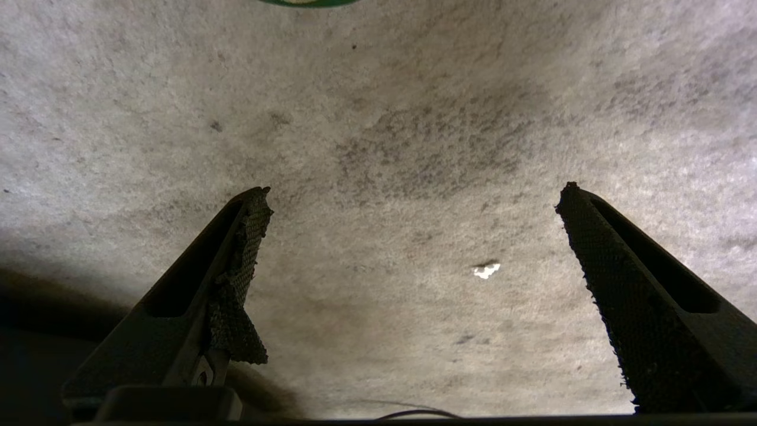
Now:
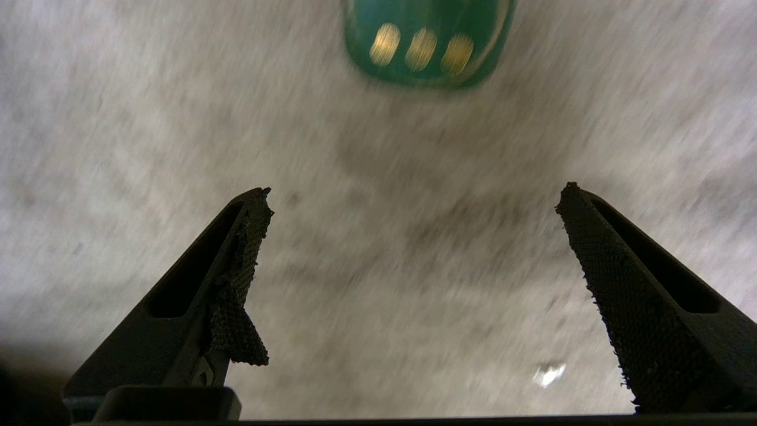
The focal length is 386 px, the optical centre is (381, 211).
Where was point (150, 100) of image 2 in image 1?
out of view
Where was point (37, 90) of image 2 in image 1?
out of view
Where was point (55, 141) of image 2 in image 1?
out of view
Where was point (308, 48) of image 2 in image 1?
out of view
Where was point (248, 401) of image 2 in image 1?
hidden
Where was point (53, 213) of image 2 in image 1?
out of view
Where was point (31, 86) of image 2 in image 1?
out of view
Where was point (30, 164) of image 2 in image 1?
out of view
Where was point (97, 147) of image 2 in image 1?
out of view
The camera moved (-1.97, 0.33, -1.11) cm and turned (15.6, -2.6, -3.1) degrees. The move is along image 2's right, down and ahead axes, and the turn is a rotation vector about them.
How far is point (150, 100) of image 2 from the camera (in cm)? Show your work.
In image 1: out of view, so can't triangulate
Depth by eye ≈ 16.2 cm
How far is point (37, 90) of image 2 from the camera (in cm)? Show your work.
In image 1: out of view, so can't triangulate
Depth by eye ≈ 16.5 cm
